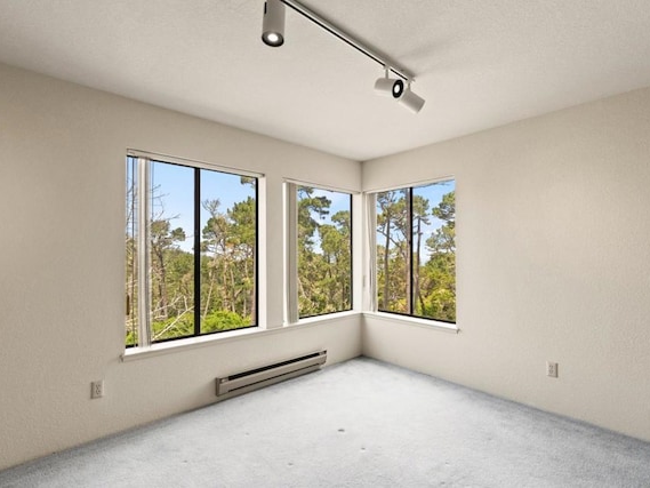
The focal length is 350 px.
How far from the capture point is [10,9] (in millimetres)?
1653

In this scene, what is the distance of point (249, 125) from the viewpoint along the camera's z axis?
3225 mm

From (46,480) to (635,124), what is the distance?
4.52 meters

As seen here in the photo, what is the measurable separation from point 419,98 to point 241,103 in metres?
1.38

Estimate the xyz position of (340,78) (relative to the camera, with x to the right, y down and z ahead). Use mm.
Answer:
(106, -1130, 2368)

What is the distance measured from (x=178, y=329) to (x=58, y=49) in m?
2.28

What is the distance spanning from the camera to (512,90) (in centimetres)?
257

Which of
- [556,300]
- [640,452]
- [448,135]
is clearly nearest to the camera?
[640,452]

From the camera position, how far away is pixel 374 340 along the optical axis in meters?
4.34

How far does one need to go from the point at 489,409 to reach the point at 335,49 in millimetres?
3009

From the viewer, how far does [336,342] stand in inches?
164

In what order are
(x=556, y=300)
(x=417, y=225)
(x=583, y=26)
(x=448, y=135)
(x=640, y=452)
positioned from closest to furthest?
(x=583, y=26) → (x=640, y=452) → (x=556, y=300) → (x=448, y=135) → (x=417, y=225)

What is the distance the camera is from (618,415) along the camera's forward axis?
261cm

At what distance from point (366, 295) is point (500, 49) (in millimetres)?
3086

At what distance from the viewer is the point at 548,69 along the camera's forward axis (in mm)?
2264

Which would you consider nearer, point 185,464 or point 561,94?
point 185,464

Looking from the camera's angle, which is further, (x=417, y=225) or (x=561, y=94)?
(x=417, y=225)

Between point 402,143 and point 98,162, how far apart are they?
2.85 meters

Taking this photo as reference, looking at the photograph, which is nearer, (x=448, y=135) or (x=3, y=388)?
(x=3, y=388)

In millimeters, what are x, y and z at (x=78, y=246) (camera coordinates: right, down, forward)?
(-1746, 16, 2410)

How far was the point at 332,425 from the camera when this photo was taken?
2656 mm

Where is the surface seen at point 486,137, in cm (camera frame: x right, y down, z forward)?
(154, -102, 337)

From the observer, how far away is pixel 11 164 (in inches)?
85.1
